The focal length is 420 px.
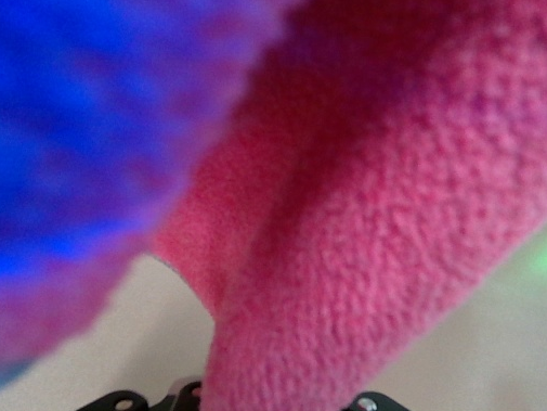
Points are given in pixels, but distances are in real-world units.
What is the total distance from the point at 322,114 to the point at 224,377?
6.0 cm

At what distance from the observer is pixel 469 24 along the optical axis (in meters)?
0.06

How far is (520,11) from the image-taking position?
0.06m

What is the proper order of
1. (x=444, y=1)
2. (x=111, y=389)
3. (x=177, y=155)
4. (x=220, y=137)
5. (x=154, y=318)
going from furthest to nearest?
(x=154, y=318), (x=111, y=389), (x=177, y=155), (x=220, y=137), (x=444, y=1)

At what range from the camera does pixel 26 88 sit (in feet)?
0.43

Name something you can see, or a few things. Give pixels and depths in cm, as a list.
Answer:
- towel (391, 207): 7.0 cm

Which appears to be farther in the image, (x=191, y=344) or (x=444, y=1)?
(x=191, y=344)

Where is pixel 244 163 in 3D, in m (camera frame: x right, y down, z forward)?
(-0.008, -0.012, 0.118)

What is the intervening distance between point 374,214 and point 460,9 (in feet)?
0.12

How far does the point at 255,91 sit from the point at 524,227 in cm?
7.2

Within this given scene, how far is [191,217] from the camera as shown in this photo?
0.15 meters

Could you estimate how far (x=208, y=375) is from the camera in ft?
0.31

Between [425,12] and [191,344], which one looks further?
[191,344]

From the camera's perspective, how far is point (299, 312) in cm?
7.9

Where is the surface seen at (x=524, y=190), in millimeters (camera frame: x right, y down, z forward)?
(39, -2, 63)

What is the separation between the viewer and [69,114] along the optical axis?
0.449 feet

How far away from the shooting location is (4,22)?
12.3 centimetres

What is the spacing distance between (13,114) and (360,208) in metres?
0.12
